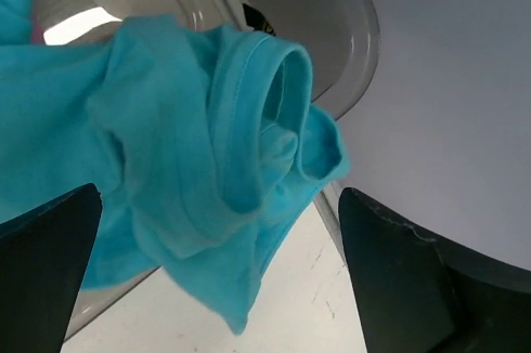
- fingertips to the turquoise cloth at column 195, row 132, forward component along the tool axis only? (in mm) Roughly is fine.
= 40
- Is the turquoise cloth at column 195, row 132 leftward or rightward of the gripper?
= left
